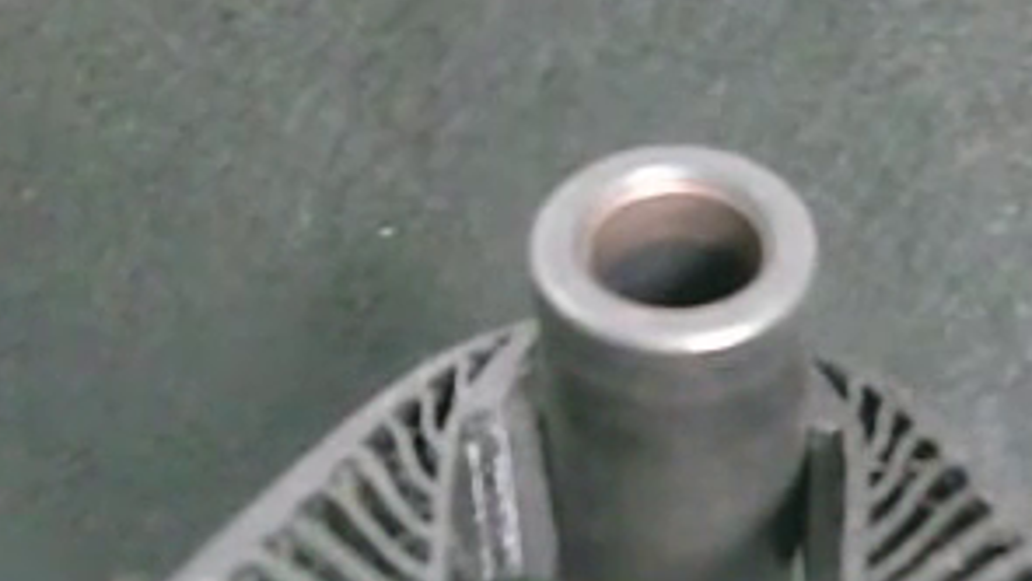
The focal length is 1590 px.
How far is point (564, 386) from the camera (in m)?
0.112
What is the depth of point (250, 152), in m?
0.196
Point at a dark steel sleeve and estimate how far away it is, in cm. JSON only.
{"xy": [669, 253], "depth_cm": 11.8}
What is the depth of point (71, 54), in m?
0.206
